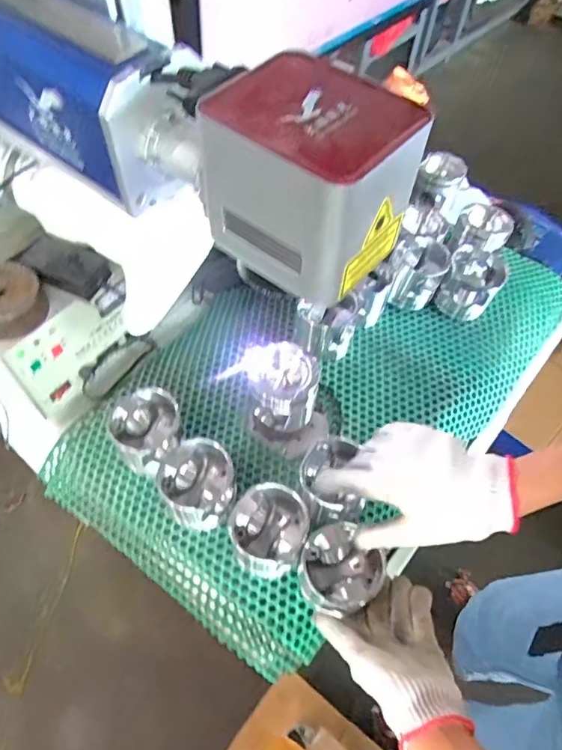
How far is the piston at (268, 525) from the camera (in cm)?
53.2
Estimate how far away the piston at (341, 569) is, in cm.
51.4
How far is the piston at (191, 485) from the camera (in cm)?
56.0
